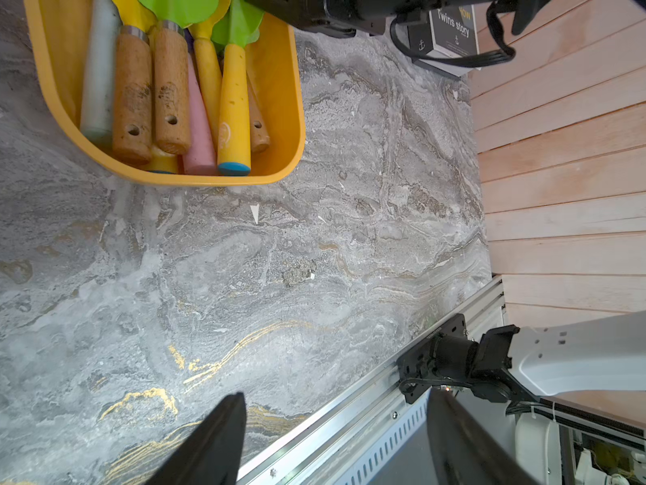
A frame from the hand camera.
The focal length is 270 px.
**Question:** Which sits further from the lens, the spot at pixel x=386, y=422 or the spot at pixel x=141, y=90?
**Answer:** the spot at pixel x=386, y=422

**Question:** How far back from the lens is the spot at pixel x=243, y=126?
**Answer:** 0.221m

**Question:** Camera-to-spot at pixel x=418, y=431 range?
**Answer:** 0.414m

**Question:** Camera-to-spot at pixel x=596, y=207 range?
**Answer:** 0.494m

